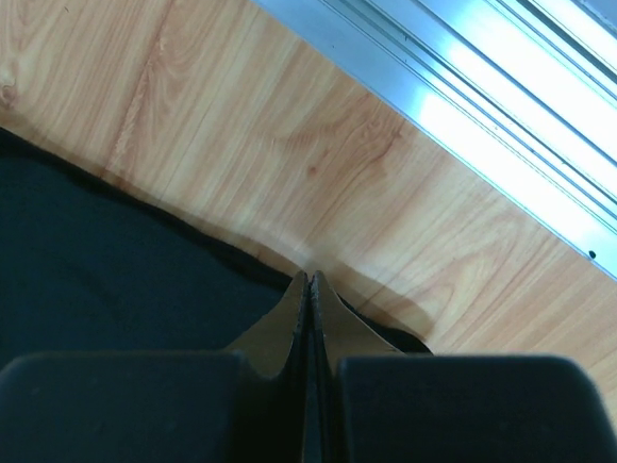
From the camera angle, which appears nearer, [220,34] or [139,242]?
[220,34]

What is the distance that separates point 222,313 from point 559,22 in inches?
6.60

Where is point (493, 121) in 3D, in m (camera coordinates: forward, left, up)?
(0.143, -0.065, 0.039)

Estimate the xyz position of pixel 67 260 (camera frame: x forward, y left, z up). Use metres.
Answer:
(0.181, 0.106, -0.013)

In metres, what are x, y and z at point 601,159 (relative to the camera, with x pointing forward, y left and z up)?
(0.144, -0.105, 0.026)

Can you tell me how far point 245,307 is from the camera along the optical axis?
175 mm

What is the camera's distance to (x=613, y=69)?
5.47 inches

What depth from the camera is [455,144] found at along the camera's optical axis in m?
0.143

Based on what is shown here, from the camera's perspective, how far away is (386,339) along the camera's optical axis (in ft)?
0.560

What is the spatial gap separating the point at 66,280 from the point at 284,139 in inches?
4.70

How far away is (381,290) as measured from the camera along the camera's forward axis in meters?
0.166

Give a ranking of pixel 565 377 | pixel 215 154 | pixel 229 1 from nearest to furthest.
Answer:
pixel 565 377, pixel 229 1, pixel 215 154

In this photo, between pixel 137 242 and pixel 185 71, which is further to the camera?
pixel 137 242

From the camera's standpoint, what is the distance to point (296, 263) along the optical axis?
0.551ft

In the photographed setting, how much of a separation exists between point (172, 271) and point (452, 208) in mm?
116

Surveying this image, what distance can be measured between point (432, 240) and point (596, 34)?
0.090m

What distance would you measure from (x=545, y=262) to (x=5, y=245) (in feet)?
0.733

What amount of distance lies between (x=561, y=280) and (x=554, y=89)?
0.070m

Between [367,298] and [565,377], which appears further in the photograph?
[367,298]

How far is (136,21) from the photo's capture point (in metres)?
0.142

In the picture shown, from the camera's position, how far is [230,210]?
0.537 ft

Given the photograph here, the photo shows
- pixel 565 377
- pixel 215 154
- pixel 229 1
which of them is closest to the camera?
pixel 565 377

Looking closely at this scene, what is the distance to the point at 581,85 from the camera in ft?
0.460
